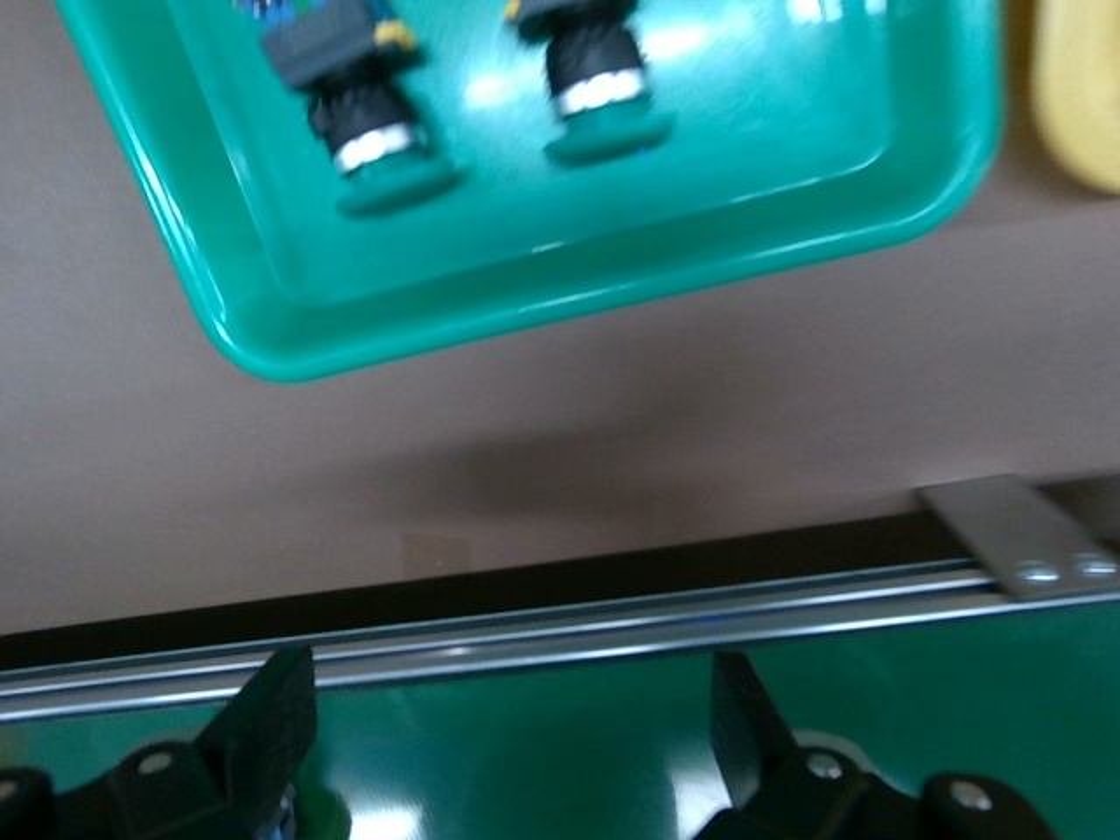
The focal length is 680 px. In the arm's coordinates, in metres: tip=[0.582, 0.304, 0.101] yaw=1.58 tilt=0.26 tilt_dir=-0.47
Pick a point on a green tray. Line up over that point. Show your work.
Green tray: at (837, 126)
Spot straight below the gripper: (567, 482)
Offset right in the picture ≈ 0.084 m
Offset up in the picture ≈ 0.127 m
Picture right, in the arm's axes = (cos(yaw), sin(yaw)) = (cos(1.58), sin(1.58)) = (-0.009, 1.000)
Picture up, in the arm's axes = (-sin(yaw), cos(yaw)) = (-1.000, -0.009)
Move = offset right · picture right + offset up · picture up = 0.084 · (-0.009, 1.000) + 0.127 · (-1.000, -0.009) = (-0.128, 0.083) m
Target = tip + move = (0.582, 0.304) + (-0.128, 0.083) = (0.454, 0.387) m
Distance to move = √((-0.128)² + 0.083²) = 0.153 m
Lined up to begin with (within 0.02 m)? 0.153 ≥ 0.02, so no
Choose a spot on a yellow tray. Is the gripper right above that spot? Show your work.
Yellow tray: at (1078, 30)
Spot straight below the gripper: (567, 482)
Offset right in the picture ≈ 0.133 m
Offset up in the picture ≈ 0.147 m
Picture right, in the arm's axes = (cos(yaw), sin(yaw)) = (cos(1.58), sin(1.58)) = (-0.009, 1.000)
Picture up, in the arm's axes = (-sin(yaw), cos(yaw)) = (-1.000, -0.009)
Move = offset right · picture right + offset up · picture up = 0.133 · (-0.009, 1.000) + 0.147 · (-1.000, -0.009) = (-0.148, 0.132) m
Target = tip + move = (0.582, 0.304) + (-0.148, 0.132) = (0.434, 0.436) m
Distance to move = √((-0.148)² + 0.132²) = 0.198 m
Lined up (within 0.02 m)? 0.198 ≥ 0.02, so no
